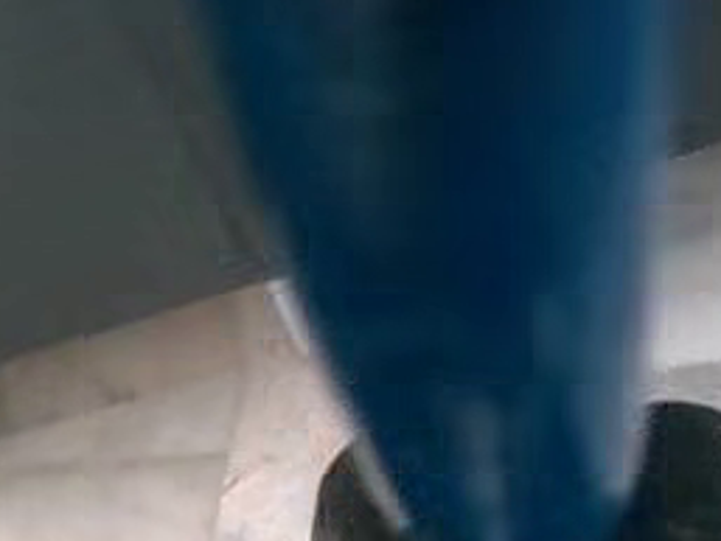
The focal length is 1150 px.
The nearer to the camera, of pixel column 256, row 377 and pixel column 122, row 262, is pixel column 122, row 262.
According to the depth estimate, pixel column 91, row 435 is 106.1cm from the camera.
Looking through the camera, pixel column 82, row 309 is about 83.9cm away.
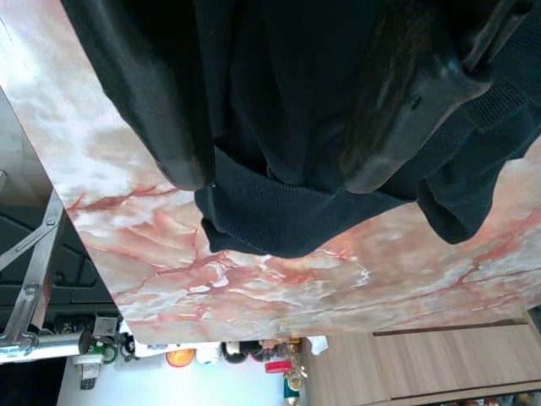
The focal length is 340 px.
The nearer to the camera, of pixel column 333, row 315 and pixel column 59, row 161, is pixel column 59, row 161.
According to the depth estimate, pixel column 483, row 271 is 51.8cm from the camera.
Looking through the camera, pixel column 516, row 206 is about 35.2cm away.
